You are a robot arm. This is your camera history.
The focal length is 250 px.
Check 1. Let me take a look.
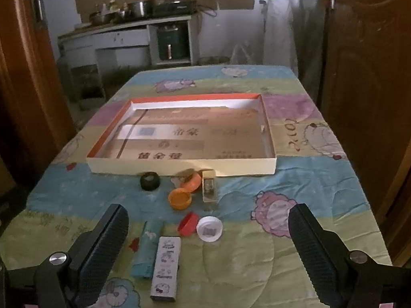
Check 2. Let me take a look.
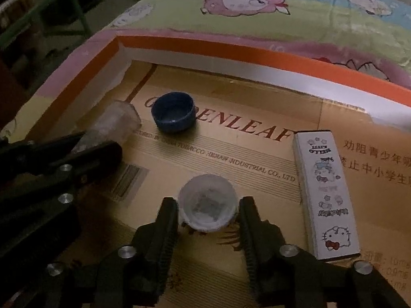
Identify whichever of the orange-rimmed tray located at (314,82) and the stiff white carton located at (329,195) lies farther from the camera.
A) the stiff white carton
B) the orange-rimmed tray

B) the orange-rimmed tray

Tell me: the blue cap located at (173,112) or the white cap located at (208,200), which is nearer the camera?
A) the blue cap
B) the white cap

B) the white cap

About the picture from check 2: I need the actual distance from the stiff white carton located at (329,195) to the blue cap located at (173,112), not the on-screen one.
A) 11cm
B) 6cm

A) 11cm

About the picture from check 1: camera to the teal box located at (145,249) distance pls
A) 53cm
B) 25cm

B) 25cm

